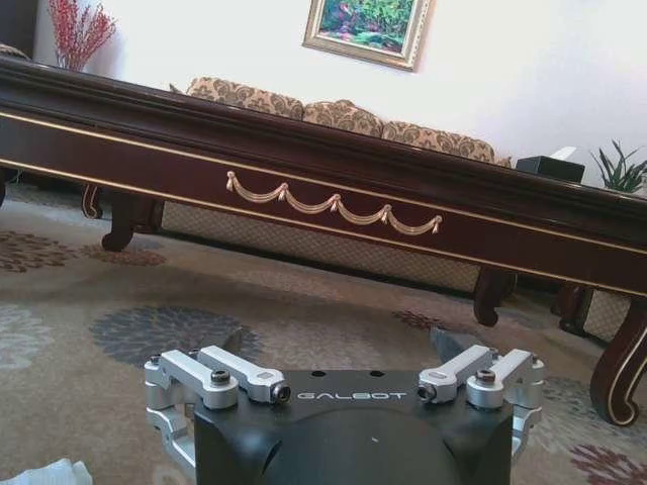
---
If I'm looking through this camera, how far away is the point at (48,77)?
74.4 cm

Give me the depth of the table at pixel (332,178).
81.1 cm

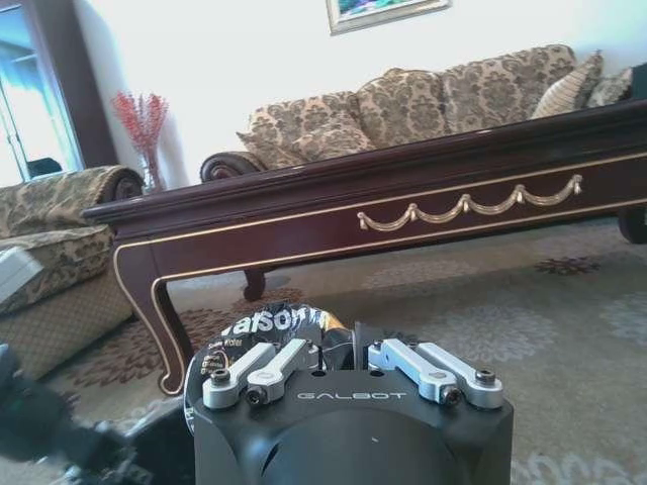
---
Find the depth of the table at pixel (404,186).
82.9 cm

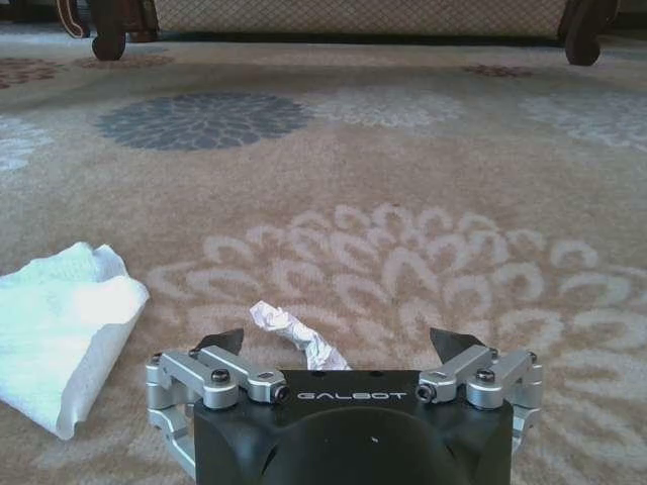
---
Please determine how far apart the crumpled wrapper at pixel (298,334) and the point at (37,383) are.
14.5 cm

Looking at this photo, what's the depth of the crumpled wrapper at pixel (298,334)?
24.0 cm

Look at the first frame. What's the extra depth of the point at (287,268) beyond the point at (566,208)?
106.1 cm

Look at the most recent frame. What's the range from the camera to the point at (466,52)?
146.4 cm

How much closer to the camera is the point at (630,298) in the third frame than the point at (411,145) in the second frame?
48.1 cm

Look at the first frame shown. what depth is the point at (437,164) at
78.5 cm

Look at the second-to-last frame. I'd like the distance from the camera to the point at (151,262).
94.2 cm

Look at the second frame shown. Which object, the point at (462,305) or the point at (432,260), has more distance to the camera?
the point at (432,260)

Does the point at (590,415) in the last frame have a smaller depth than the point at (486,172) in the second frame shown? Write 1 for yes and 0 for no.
1

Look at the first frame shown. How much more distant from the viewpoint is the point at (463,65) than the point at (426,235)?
193.7 cm

